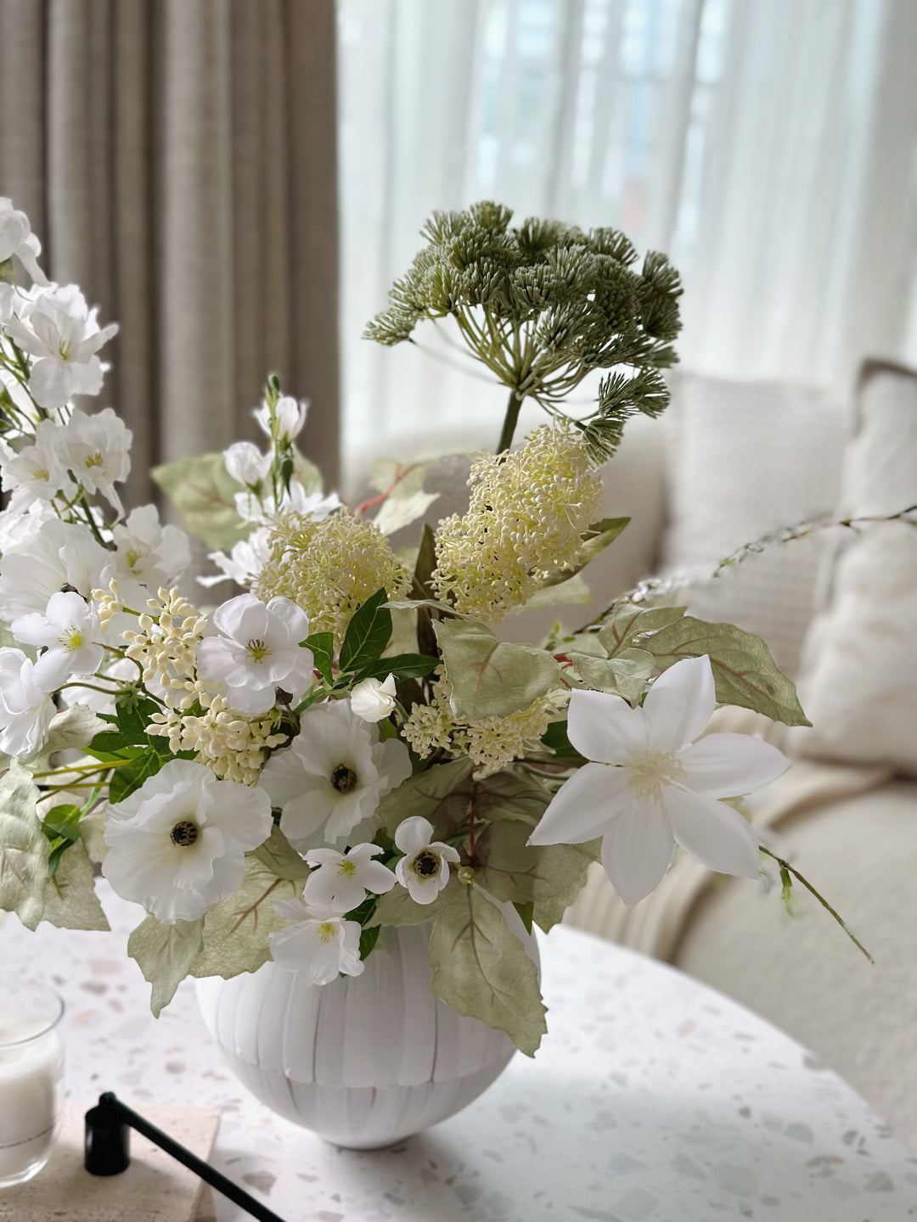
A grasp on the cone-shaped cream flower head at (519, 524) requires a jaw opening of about 3 inches.
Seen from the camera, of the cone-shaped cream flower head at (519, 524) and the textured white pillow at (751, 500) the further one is the textured white pillow.
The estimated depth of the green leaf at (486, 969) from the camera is 38 inches.
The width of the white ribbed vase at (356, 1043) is 7 inches.
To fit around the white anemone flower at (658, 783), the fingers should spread 5 inches.
